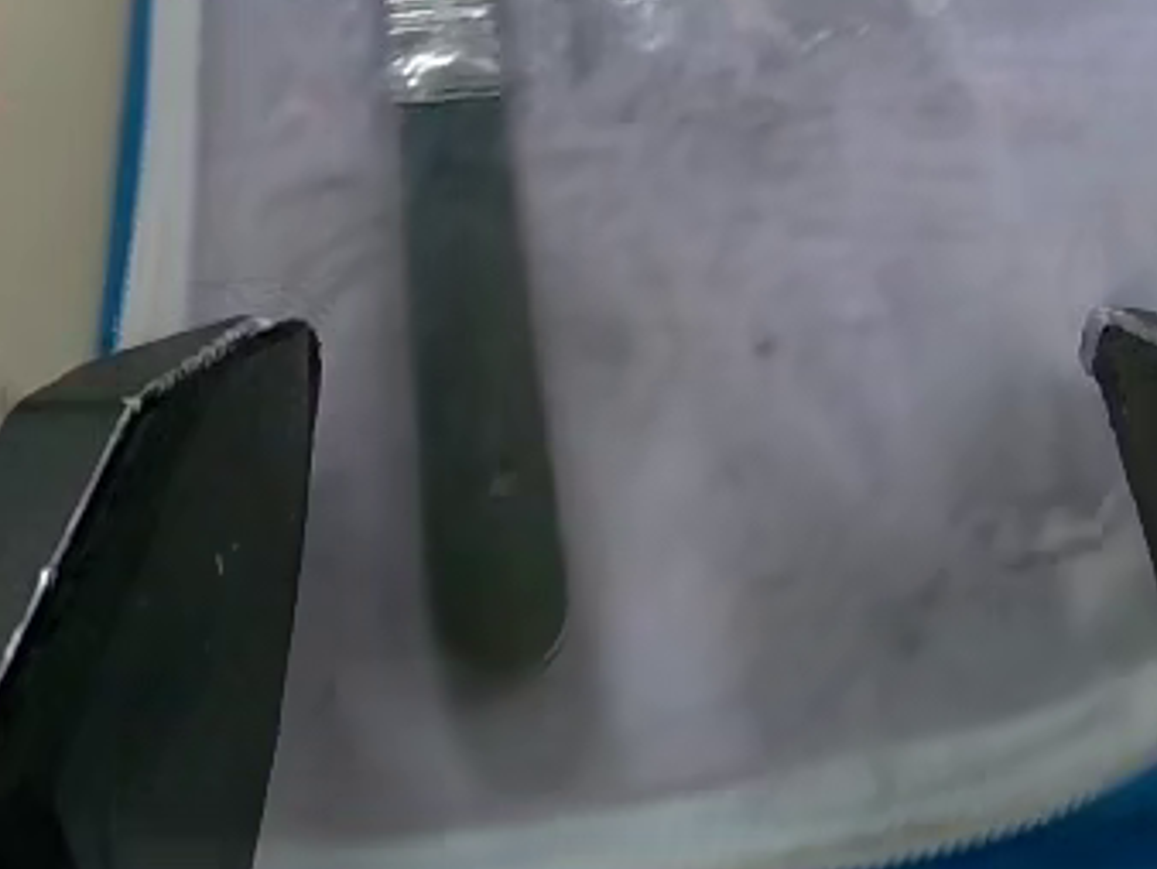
What width must the gripper clear to close on the handle at (x=491, y=514)? Use m.
=> 0.011 m
How far into the scene is the handle at (x=491, y=514), counting from the camera?
A) 0.025 m
B) 0.052 m
C) 0.108 m
D) 0.012 m
=> C
